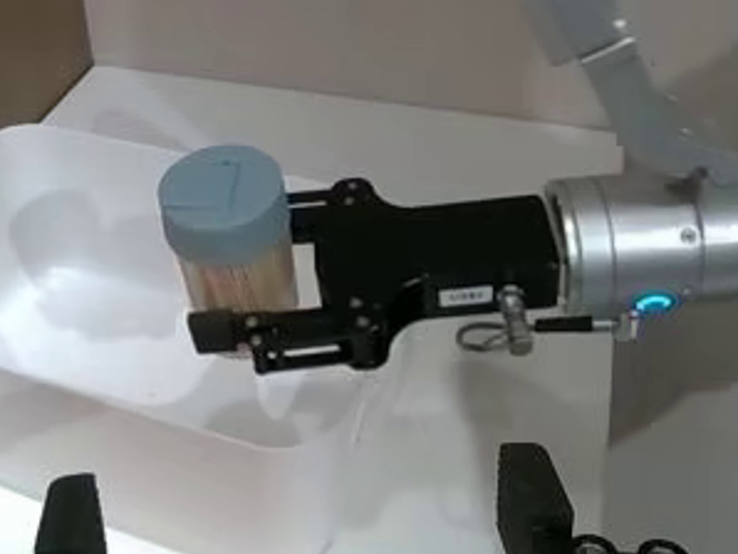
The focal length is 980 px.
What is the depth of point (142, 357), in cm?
62.9
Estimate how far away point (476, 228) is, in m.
0.40
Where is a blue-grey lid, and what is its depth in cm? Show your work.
Position in the image: (224, 196)
Edges: (162, 205), (286, 205)
Size in pixels = 286 − 162 = 124 px
Actual size ≈ 4.9 cm
Depth = focal length × actual size / size in pixels = 980 × 4.9 / 124 = 38.7 cm
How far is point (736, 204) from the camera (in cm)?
37.1
